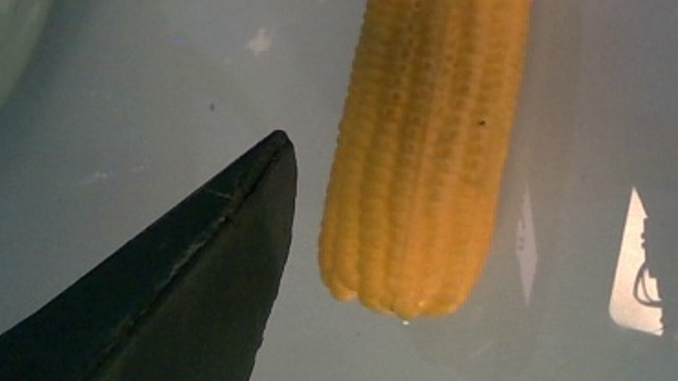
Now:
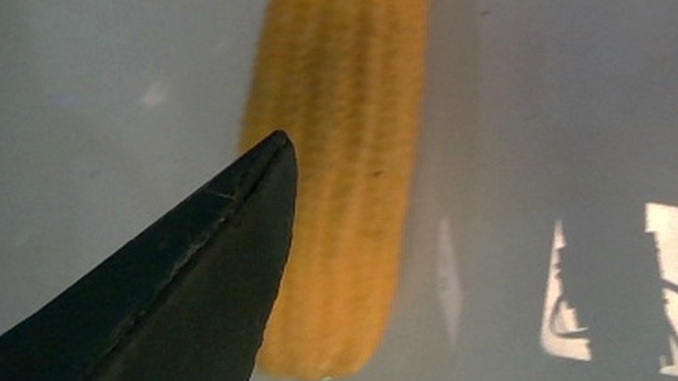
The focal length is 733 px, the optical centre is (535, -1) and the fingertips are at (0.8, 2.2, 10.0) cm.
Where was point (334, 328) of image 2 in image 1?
[434, 269]
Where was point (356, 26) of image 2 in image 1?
out of view
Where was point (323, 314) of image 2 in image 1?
[424, 254]
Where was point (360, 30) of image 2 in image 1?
out of view
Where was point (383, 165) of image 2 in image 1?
[487, 116]
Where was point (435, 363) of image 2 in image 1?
[510, 318]
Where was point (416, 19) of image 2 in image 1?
out of view
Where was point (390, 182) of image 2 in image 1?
[492, 133]
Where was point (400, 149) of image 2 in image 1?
[503, 101]
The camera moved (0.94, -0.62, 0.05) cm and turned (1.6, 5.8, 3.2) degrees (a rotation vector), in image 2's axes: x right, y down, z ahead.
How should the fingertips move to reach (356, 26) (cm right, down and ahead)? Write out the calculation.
Same point in image 1: out of view, so can't triangulate
Depth ≈ 20.3 cm
Right of the camera = (x - centre x) × depth / focal length = (356 - 535) × 20.3 / 733 = -5.0 cm
Down from the camera = (y - centre y) × depth / focal length = (26 - (-1)) × 20.3 / 733 = 0.7 cm
Offset = (right, down, depth) - fingertips = (-5.0, 0.7, 20.3) - (0.8, 2.2, 10.0) = (-5.8, -1.5, 10.3) cm
Between the fingers? no
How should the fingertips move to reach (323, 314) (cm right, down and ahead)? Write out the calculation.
Same point in image 1: (424, 254)
Lens distortion: small
With the camera's turn undone = (424, 254) rotated by (-1.6, -5.8, -3.2) degrees = (361, 291)
Disparity in x = 361 - 323 = 38 px
Pixels from centre = 361 - 535 = -174 px
Depth = (focal length × move right - pixels from centre × move ahead) / disparity = (733 × 0.94 - (-174) × 0.05) / 38 = (689.02 - (-8.7)) / 38 = 697.72 / 38 = 18.4 cm
Right of the camera = (x - centre x) × depth / focal length = (323 - 535) × 18.4 / 733 = -5.3 cm
Down from the camera = (y - centre y) × depth / focal length = (314 - (-1)) × 18.4 / 733 = 7.9 cm
Offset = (right, down, depth) - fingertips = (-5.3, 7.9, 18.4) - (0.8, 2.2, 10.0) = (-6.1, 5.7, 8.4) cm
Between the fingers? no
